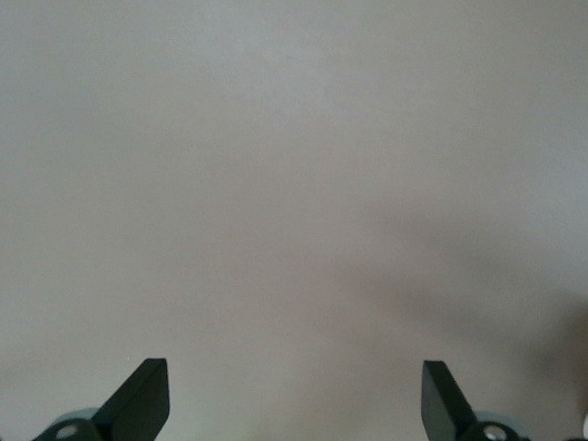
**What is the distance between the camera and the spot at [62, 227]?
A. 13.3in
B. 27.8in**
B

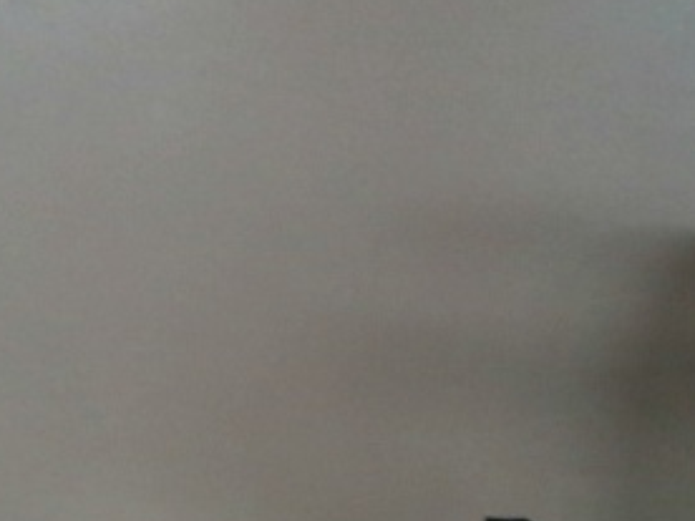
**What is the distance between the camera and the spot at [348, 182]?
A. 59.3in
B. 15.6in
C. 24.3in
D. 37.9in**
C

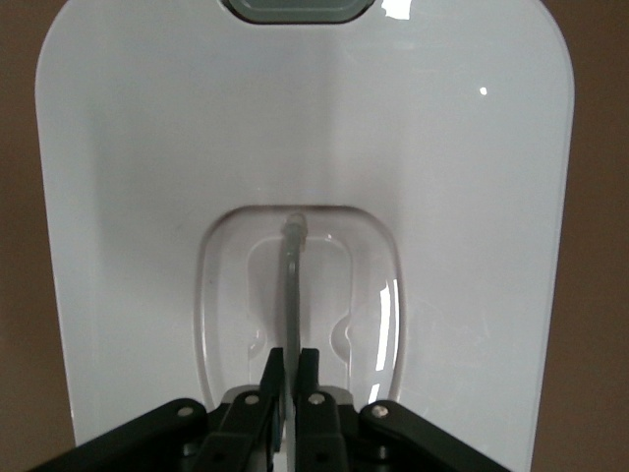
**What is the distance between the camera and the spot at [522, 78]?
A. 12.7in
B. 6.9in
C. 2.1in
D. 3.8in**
B

